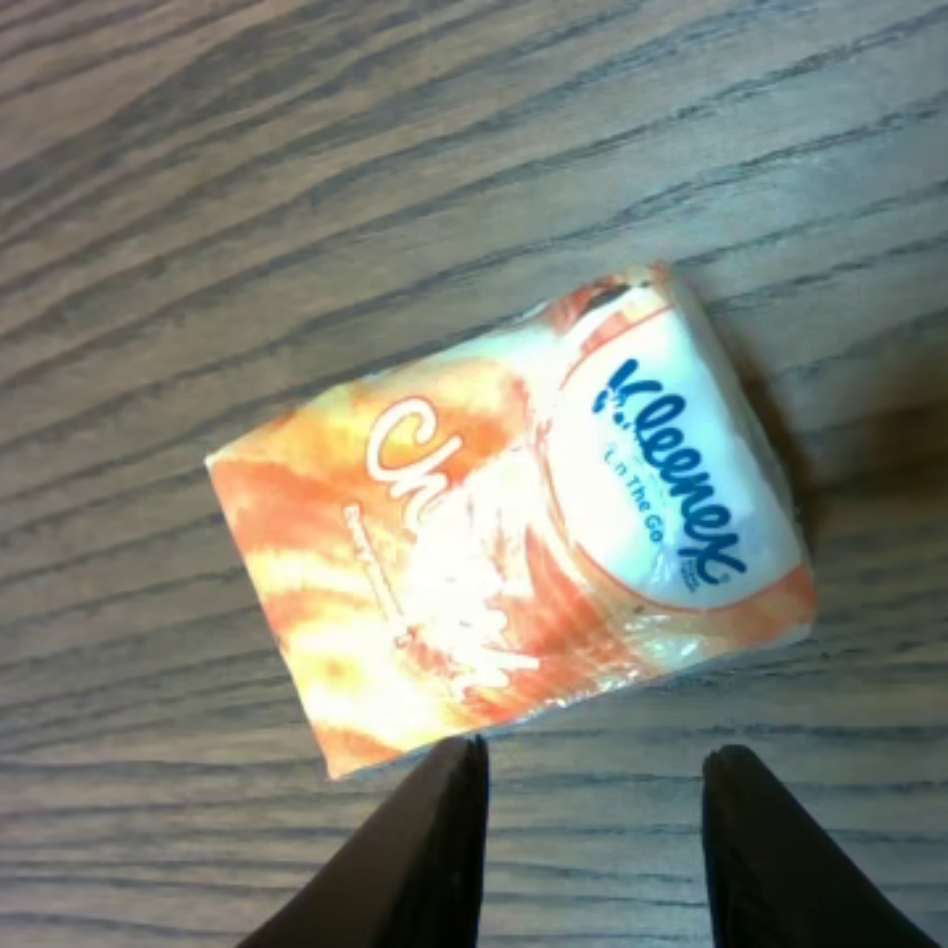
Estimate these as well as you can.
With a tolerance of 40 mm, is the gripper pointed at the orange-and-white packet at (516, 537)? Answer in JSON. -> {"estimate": true}
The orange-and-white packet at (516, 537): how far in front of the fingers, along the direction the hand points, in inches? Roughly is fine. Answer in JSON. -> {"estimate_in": 1}
